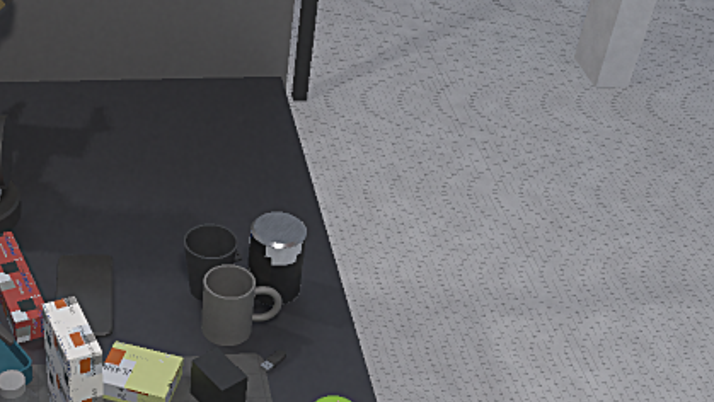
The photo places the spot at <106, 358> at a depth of 1.3 meters.
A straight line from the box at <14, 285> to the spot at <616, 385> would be 1.4 meters long.
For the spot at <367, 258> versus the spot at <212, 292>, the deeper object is the spot at <367, 258>.
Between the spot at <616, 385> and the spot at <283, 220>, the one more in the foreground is the spot at <283, 220>.
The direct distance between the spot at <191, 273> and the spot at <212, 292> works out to 0.1 meters.
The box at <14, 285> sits 1.4 meters from the camera.
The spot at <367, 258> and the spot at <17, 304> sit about 1.3 meters from each other.
